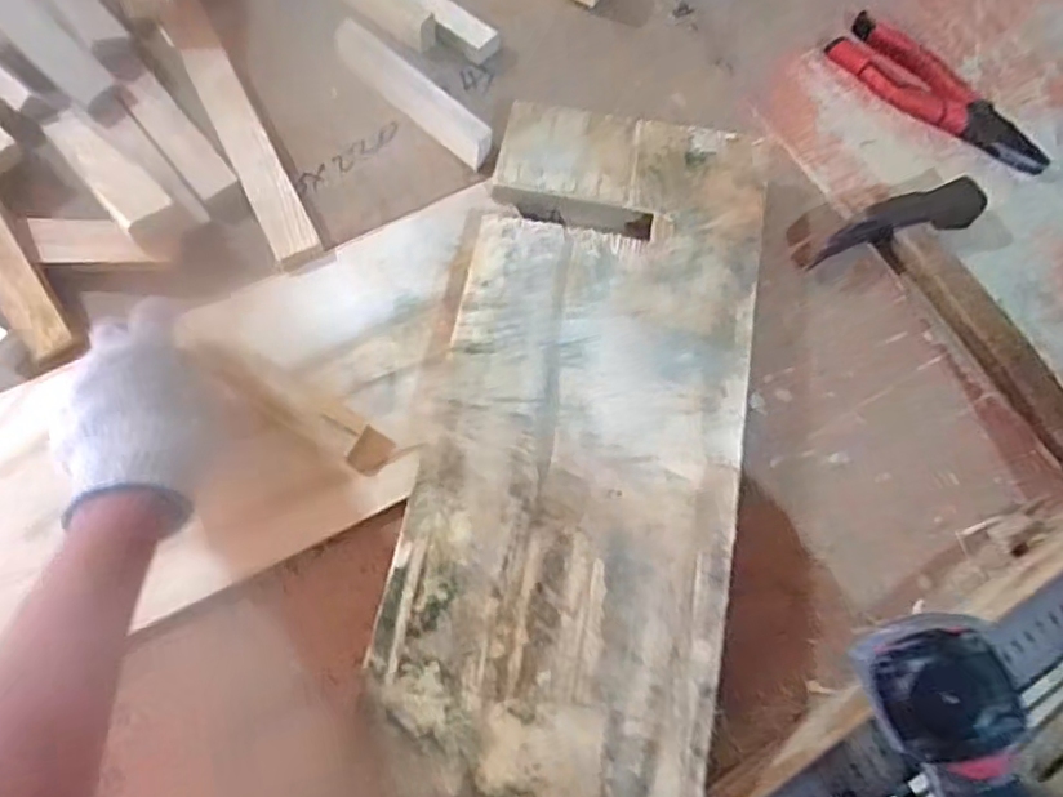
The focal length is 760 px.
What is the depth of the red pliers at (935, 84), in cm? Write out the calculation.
Edges: (840, 35), (1043, 173)
Actual size across the line of sight: about 20.4 cm
Size in the image = sqrt((1043 - 840)^2 + (173 - 35)^2) = 245 px
Distance from the camera = focal length * actual size / size in the image = 760 * 20.4 / 245 = 63.3 cm
